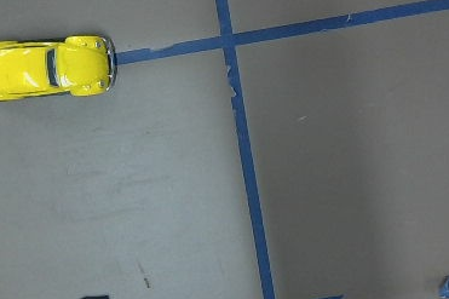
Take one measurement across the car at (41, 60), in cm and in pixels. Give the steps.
Physical span ≈ 4.2 cm
Edge pixels: (40, 41), (43, 94)
Span in pixels = √((43 - 40)² + (94 - 41)²) = 53 px
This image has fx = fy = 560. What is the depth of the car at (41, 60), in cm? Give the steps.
Distance = focal length · physical span / span in pixels = 560 · 4.2 / 53 = 44.4 cm
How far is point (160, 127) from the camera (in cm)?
47.5
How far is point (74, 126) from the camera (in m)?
0.474
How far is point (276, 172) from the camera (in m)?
0.481
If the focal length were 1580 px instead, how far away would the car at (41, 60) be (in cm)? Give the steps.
Distance = focal length · physical span / span in pixels = 1580 · 4.2 / 53 = 125.2 cm
